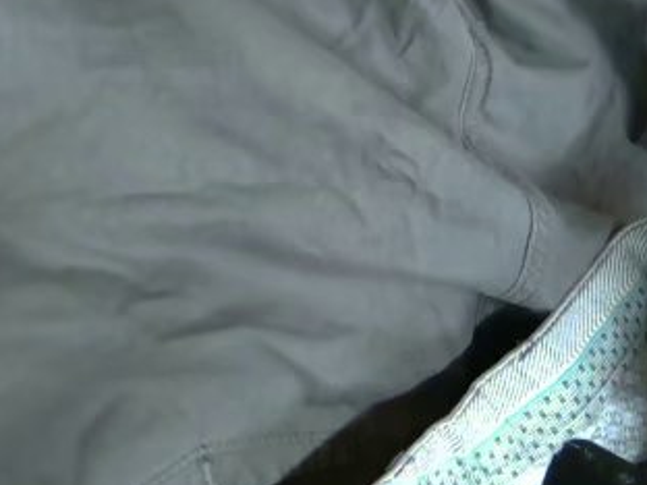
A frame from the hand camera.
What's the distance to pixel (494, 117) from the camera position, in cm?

About 34.7 centimetres from the camera.

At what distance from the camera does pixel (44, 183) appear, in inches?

Around 10.6 inches.

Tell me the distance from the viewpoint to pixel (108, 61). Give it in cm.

I'd estimate 27.7 centimetres.

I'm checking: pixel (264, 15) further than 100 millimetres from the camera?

Yep.

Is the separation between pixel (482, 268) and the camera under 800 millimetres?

Yep.

